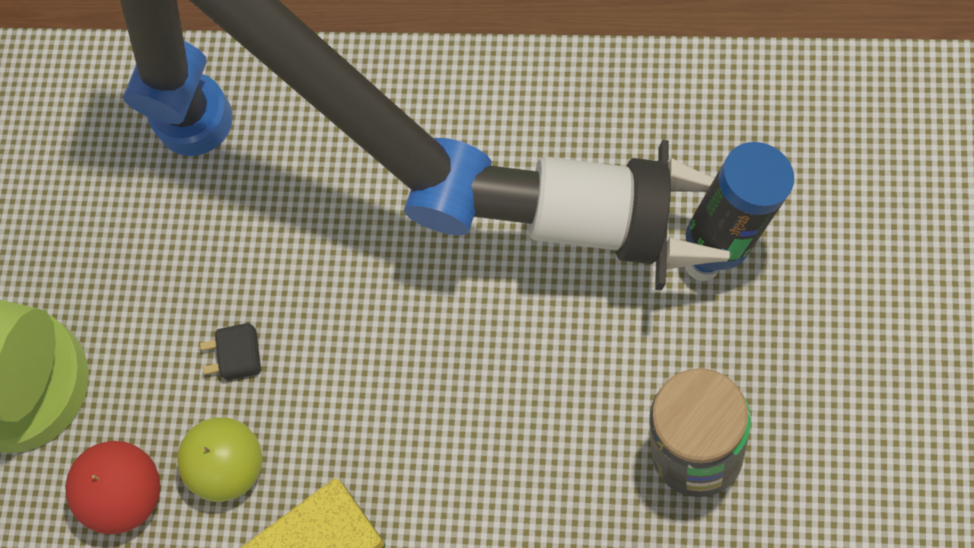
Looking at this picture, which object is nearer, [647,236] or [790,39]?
[647,236]

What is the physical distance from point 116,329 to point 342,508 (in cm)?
27.7

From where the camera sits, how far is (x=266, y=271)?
1362 mm

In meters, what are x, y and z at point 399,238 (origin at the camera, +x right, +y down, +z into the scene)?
(-0.078, -0.032, 1.357)

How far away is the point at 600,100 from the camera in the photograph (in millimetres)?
1378

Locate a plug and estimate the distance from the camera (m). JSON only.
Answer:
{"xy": [234, 352], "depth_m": 1.317}

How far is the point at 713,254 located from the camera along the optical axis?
3.978ft

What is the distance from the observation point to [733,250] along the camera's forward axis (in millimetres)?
1218

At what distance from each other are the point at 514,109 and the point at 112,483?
1.581 ft

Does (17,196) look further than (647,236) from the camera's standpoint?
Yes

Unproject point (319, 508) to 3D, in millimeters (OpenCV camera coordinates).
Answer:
(-138, 193, 1258)

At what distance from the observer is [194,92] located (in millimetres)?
1338

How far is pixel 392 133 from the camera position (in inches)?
45.33

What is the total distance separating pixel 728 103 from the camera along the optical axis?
1.36 metres

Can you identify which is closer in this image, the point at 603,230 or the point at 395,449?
the point at 603,230

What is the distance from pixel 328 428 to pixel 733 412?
367 millimetres

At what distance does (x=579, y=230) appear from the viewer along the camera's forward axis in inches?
47.11

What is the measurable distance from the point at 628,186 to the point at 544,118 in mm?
205
